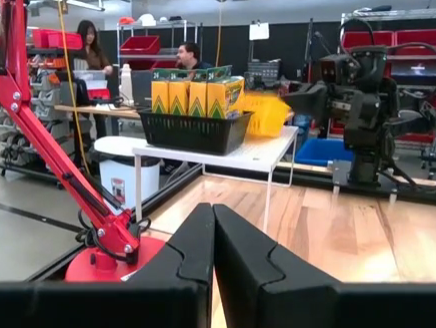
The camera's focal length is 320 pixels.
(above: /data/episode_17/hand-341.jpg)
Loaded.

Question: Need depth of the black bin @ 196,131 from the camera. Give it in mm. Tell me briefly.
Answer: Maybe 455mm.

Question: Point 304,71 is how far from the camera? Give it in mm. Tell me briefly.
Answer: Depth: 4209mm.

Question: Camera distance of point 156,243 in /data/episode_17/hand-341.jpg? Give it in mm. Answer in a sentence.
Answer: I'd say 434mm.

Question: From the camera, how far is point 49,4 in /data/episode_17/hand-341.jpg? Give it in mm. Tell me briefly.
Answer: Estimated at 4673mm.

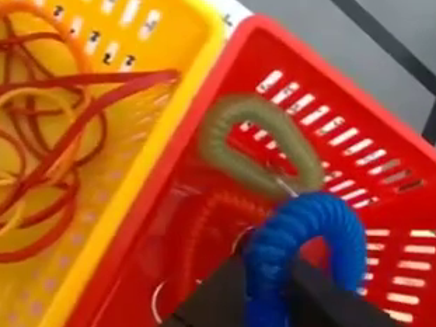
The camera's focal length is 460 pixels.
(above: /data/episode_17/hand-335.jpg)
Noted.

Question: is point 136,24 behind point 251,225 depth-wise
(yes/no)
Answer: no

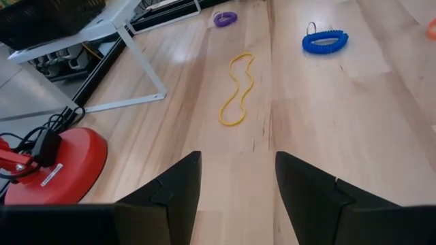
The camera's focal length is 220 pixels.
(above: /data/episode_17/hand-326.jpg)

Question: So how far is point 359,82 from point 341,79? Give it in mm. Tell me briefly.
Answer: Around 19mm, point to point.

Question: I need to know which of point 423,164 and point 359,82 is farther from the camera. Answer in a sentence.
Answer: My answer is point 359,82.

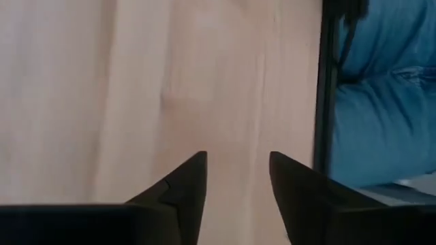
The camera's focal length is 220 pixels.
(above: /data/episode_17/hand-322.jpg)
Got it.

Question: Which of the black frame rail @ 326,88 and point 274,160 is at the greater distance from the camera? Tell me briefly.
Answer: The black frame rail @ 326,88.

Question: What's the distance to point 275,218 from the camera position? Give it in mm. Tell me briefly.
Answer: 206mm from the camera.

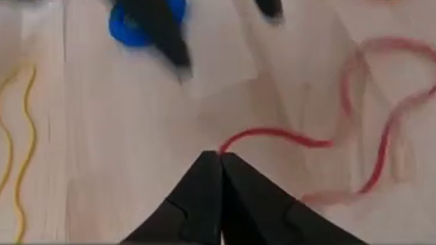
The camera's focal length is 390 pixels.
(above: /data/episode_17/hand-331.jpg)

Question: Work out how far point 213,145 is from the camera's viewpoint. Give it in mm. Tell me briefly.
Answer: Roughly 211mm.

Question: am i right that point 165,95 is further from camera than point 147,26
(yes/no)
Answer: yes

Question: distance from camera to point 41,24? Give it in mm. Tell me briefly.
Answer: About 313mm.

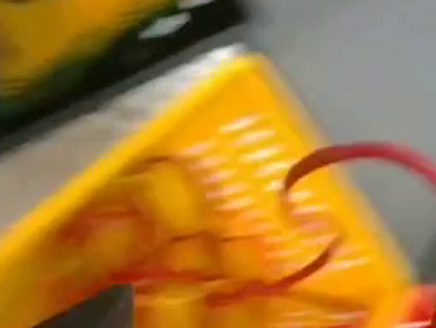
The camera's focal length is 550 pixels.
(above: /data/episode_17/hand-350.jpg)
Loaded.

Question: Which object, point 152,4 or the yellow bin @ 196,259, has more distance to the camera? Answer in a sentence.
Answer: I think the yellow bin @ 196,259.

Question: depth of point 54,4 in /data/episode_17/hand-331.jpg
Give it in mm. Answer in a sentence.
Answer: It's roughly 318mm from the lens.

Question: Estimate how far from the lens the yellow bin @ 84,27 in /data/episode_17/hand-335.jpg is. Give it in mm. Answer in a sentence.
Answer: The camera is 160mm from the yellow bin @ 84,27 in /data/episode_17/hand-335.jpg.

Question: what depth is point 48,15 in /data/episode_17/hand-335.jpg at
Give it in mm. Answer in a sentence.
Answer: Its depth is about 159mm.

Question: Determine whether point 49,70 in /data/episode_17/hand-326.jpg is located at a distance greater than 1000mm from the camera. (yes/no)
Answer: yes

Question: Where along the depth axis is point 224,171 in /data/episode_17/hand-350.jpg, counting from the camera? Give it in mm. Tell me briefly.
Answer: 223mm from the camera.

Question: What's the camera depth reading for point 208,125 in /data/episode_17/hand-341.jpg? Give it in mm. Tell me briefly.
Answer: Maybe 447mm.

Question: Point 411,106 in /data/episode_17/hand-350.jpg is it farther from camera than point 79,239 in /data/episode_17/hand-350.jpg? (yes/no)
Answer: yes

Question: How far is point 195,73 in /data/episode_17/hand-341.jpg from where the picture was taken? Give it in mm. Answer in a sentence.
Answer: It's about 465mm away.

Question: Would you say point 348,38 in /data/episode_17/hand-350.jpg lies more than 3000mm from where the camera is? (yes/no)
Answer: no

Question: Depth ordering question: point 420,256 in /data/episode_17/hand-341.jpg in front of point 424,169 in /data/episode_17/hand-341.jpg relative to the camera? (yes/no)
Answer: yes

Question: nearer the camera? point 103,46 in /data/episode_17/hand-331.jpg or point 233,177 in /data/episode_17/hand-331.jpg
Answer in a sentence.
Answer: The closer one is point 233,177 in /data/episode_17/hand-331.jpg.

